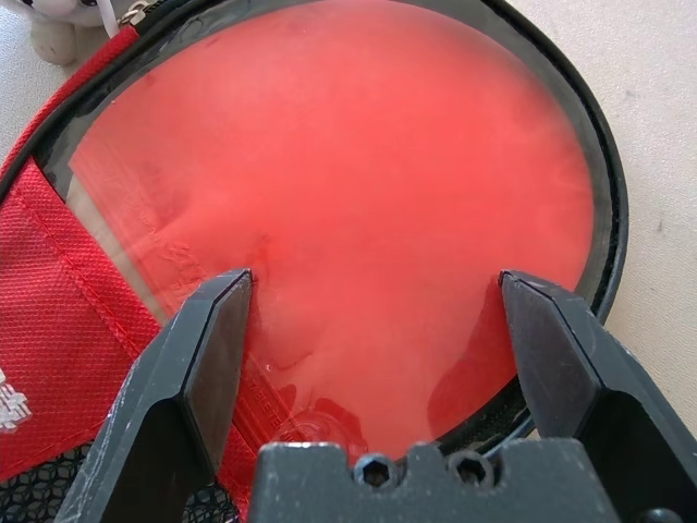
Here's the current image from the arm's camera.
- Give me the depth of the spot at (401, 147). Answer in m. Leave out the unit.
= 0.139
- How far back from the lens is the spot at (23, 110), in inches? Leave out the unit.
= 5.8
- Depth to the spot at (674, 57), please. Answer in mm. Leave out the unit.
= 161
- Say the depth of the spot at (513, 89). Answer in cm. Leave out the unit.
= 14.9
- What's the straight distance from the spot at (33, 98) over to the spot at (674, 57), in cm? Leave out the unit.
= 23.6
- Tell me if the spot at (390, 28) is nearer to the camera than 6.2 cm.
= no
